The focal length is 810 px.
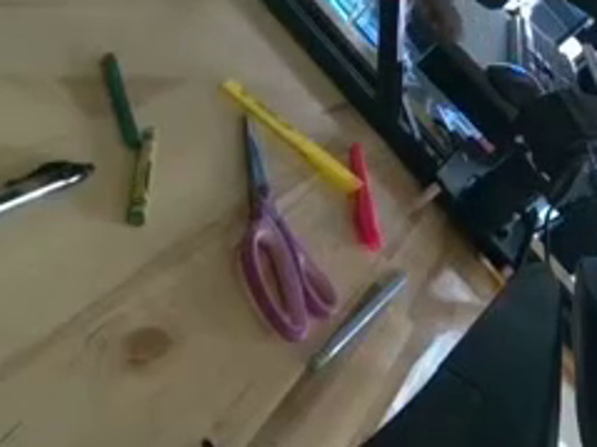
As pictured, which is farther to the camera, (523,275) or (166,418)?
(166,418)

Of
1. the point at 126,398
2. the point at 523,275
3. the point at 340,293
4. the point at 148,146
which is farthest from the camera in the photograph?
the point at 340,293

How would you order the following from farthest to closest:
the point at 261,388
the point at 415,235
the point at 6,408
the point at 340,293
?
the point at 415,235 > the point at 340,293 > the point at 261,388 > the point at 6,408

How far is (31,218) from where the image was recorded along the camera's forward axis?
1.306 feet

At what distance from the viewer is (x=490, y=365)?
2.85 inches

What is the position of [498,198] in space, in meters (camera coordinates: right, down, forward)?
(0.194, -0.023, 0.770)

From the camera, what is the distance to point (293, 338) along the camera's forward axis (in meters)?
0.472

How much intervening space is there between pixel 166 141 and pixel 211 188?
3.9 cm

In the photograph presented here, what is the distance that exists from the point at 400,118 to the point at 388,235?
0.168 m

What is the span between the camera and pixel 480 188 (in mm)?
775

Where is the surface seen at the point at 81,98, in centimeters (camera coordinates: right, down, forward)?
(-11.8, -7.1, 48.2)

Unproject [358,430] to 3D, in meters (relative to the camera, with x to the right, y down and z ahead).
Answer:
(0.036, 0.116, 0.468)

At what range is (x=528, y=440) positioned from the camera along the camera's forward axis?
59mm

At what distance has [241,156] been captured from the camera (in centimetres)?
56.8

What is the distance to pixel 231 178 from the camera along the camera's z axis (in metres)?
0.541

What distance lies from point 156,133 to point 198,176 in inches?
1.40

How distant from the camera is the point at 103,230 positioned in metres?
0.427

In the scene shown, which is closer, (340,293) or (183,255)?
(183,255)

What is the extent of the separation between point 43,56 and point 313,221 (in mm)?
202

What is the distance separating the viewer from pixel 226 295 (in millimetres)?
461

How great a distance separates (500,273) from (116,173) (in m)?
0.435

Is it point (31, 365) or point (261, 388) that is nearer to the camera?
point (31, 365)

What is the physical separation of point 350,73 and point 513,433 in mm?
741
